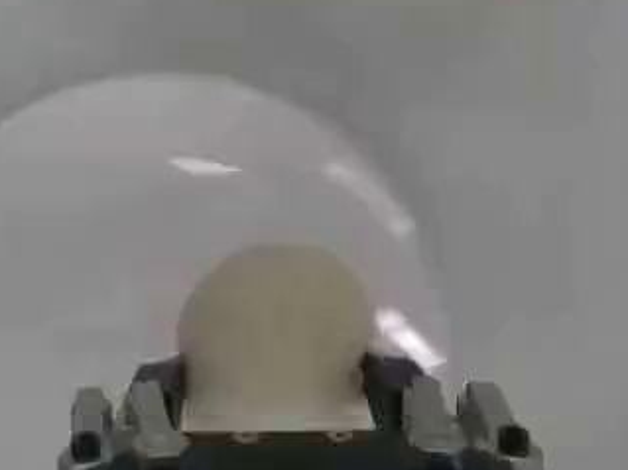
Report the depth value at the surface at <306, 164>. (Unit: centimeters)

About 39.0 cm from the camera.

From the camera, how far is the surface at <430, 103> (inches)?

About 16.8 in from the camera.

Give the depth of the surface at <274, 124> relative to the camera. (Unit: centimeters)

It's roughly 38.6 cm from the lens.

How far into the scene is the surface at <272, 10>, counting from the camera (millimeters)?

Around 388 mm.

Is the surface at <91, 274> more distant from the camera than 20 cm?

yes

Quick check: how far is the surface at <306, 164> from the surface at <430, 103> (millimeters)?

About 98 mm.

